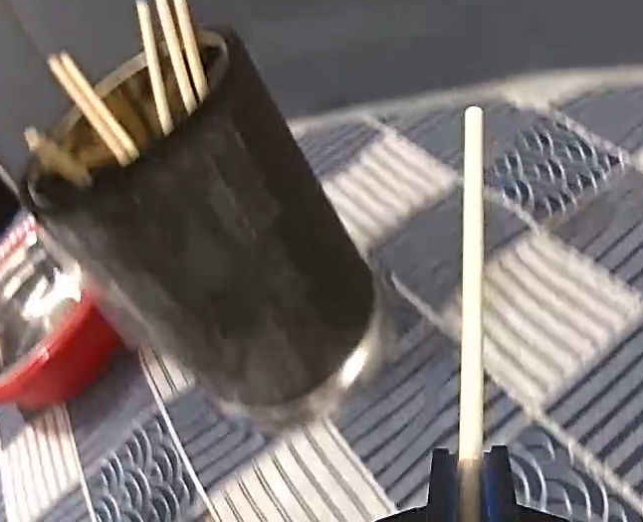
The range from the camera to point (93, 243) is 8 in.
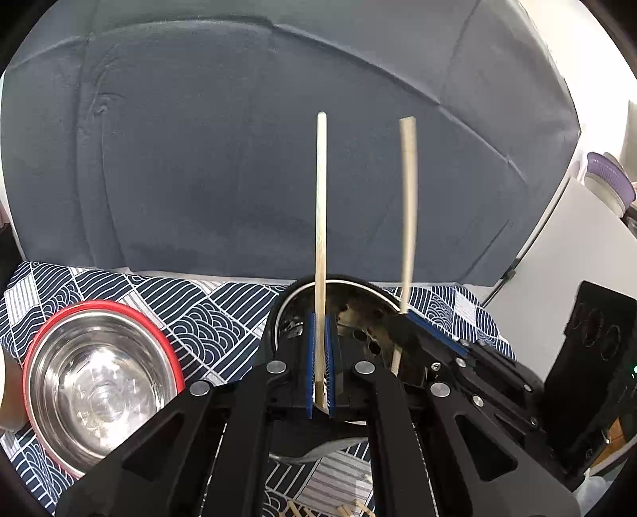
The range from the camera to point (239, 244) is 12 in.
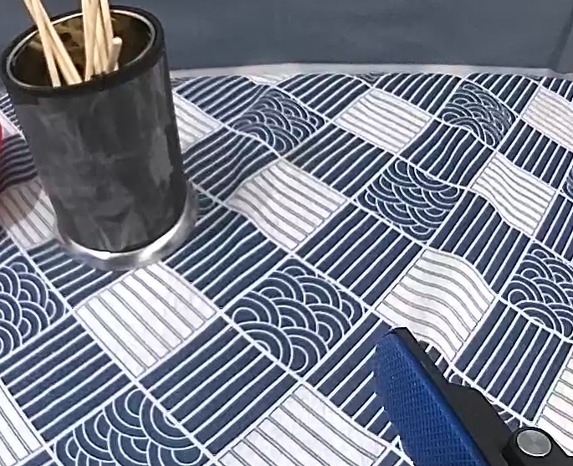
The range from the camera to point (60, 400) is 12 in.
